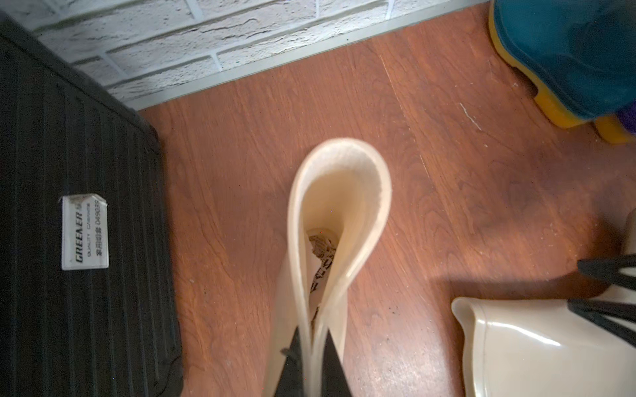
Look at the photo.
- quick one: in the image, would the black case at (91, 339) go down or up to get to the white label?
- Up.
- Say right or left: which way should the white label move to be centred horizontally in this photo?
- Right.
